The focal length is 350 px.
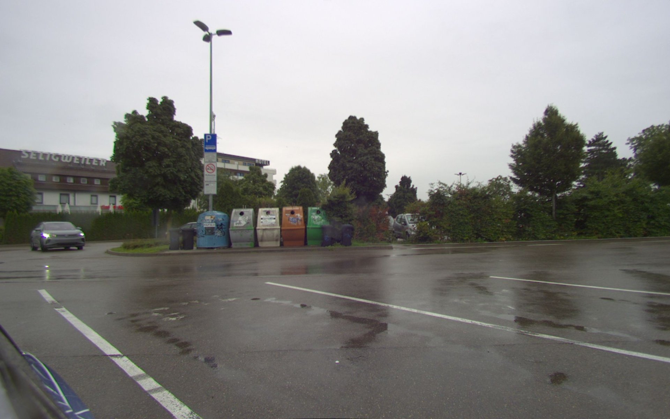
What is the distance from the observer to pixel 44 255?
16.4 metres

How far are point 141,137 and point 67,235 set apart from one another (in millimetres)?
7506

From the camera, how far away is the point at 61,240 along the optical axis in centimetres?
1867

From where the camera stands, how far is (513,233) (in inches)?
657

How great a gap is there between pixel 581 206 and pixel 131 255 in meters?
21.1

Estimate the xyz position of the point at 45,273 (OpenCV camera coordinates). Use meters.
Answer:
(-8.25, 1.84, 10.10)

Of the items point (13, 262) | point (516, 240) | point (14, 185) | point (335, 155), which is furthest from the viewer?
point (14, 185)

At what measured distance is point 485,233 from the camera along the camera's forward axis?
16.5 metres

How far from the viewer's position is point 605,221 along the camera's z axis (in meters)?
16.9

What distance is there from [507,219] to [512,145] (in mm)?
4752

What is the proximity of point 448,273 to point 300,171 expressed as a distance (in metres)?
46.7

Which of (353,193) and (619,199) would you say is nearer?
(353,193)

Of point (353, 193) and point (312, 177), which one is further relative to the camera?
point (312, 177)

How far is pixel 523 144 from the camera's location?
19.1 meters

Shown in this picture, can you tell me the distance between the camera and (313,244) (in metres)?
15.3

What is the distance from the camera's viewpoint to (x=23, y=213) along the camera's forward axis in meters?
36.9

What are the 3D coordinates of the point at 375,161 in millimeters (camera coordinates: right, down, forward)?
(2487, -2501, 19046)

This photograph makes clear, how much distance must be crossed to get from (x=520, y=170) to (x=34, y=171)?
2452 inches

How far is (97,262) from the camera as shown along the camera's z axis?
12.6 metres

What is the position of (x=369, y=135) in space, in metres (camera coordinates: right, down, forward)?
(2.27, -4.04, 19.98)

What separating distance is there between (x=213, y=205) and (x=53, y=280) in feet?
126

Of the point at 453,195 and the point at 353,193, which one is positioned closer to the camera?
the point at 353,193

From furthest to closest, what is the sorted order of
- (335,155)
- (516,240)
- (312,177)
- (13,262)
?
(312,177) → (335,155) → (516,240) → (13,262)
